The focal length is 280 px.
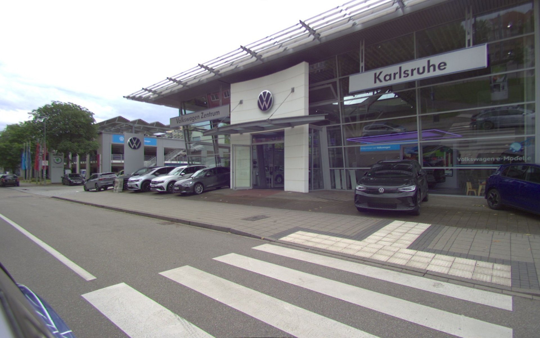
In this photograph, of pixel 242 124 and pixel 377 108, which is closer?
pixel 242 124

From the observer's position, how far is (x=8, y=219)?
9.48m

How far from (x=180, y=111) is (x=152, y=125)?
31929 mm

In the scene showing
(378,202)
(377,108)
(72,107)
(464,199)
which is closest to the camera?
(378,202)

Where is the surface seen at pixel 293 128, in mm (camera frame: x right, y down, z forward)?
(1359, -1911, 13768)

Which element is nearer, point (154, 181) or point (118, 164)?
point (154, 181)

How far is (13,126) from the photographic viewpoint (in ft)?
191

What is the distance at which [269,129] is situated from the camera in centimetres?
1467

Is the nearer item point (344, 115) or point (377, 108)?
point (344, 115)

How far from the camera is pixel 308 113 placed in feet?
43.9

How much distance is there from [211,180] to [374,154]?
68.4 ft

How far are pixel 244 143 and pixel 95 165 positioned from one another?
4032cm

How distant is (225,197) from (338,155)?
7.14 meters

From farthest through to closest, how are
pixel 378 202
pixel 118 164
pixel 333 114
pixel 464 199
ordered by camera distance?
pixel 118 164
pixel 333 114
pixel 464 199
pixel 378 202

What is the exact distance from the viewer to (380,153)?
30308mm

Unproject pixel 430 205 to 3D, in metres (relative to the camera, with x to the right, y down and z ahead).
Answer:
(5.79, 1.28, 9.87)

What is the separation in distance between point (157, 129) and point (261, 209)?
44.0 metres

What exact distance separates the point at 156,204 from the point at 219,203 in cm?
303

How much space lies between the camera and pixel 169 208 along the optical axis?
12.0 meters

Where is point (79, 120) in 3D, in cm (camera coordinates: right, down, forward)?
(-2437, -600, 3671)

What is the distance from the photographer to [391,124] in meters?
32.4

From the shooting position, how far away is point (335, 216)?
8.84m

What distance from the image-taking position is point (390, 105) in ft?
85.2
